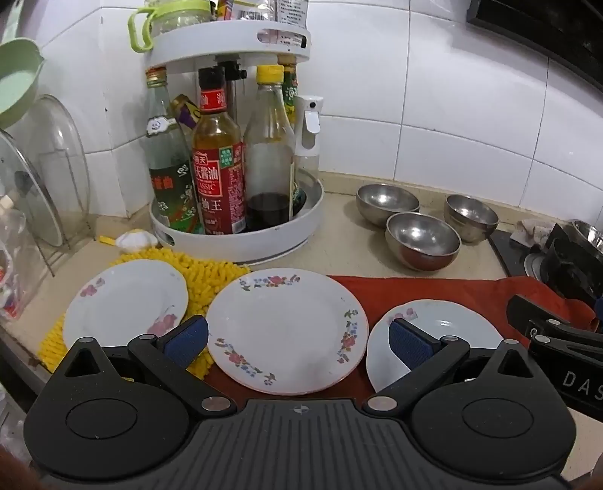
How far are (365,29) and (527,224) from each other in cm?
50.5

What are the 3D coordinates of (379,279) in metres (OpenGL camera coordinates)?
(0.109, -0.036, -0.360)

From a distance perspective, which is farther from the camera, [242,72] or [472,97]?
[472,97]

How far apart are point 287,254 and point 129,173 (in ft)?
1.004

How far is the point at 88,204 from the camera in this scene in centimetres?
40.8

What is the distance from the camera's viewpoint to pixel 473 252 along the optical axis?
0.425 meters

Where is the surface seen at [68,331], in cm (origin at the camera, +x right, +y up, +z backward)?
(-26.6, -9.1, -23.4)

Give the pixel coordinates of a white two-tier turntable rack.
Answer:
(234,241)

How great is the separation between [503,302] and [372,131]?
399 mm

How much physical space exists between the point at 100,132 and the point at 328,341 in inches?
17.88

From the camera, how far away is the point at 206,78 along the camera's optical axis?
264mm

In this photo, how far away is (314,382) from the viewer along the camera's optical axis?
0.744ft

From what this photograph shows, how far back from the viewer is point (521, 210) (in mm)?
490

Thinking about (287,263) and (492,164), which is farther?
(492,164)

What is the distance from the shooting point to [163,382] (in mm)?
61

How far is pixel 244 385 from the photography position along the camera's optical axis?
0.757 feet

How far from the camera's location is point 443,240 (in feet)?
1.262

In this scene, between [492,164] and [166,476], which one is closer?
[166,476]
